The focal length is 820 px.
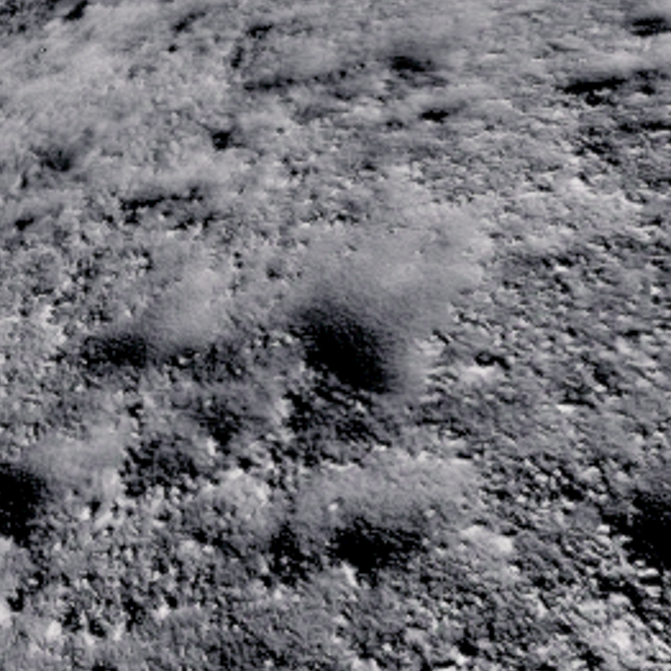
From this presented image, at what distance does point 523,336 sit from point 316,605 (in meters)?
1.64

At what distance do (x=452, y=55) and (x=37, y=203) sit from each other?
434cm

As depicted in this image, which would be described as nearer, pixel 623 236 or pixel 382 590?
pixel 382 590

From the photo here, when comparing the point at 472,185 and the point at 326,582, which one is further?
the point at 472,185

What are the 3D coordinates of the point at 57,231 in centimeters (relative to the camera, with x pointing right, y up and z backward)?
(-245, 100, -786)

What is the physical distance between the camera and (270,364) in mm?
5117

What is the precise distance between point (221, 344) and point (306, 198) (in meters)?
1.60

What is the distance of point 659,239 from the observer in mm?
4495

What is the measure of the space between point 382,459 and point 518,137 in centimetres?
299

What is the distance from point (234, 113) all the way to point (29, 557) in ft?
16.8

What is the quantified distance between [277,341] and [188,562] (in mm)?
1475

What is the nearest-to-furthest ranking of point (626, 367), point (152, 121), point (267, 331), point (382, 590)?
point (382, 590) < point (626, 367) < point (267, 331) < point (152, 121)

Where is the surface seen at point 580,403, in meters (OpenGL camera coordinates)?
(1.16, -0.31, -3.86)

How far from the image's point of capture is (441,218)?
5558 mm

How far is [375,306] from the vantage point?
514 centimetres

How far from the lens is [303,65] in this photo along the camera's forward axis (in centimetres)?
892

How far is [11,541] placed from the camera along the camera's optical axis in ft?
15.9

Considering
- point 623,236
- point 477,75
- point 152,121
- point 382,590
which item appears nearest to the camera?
point 382,590

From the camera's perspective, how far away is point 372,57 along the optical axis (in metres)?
8.34

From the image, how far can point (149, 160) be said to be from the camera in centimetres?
839

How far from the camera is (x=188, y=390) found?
526 centimetres

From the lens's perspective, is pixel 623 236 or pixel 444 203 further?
pixel 444 203

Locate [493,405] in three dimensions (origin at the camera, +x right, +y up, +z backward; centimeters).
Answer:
(78, -33, -409)
